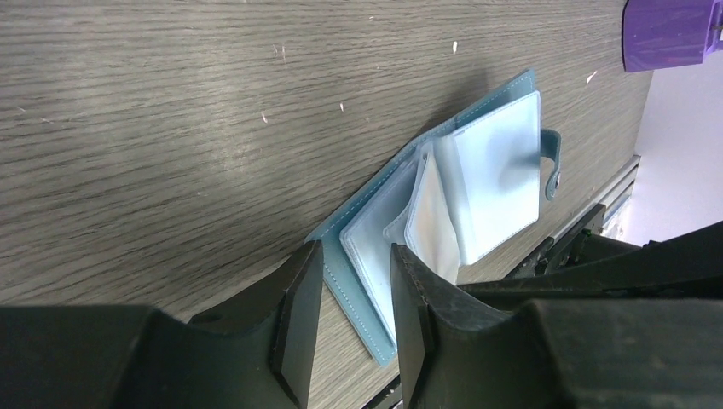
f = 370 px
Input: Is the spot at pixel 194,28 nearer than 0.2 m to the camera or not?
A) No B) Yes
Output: B)
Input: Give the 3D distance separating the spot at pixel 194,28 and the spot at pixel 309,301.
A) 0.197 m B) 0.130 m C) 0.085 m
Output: C)
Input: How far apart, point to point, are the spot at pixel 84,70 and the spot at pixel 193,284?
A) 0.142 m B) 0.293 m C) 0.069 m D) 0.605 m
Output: C)
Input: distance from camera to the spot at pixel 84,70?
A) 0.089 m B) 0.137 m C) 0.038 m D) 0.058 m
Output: A)
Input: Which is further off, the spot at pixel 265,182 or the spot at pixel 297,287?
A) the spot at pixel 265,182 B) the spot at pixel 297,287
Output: A)
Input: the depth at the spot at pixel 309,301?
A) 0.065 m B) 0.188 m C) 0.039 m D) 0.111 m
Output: D)
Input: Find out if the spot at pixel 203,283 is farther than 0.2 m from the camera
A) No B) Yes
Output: A)
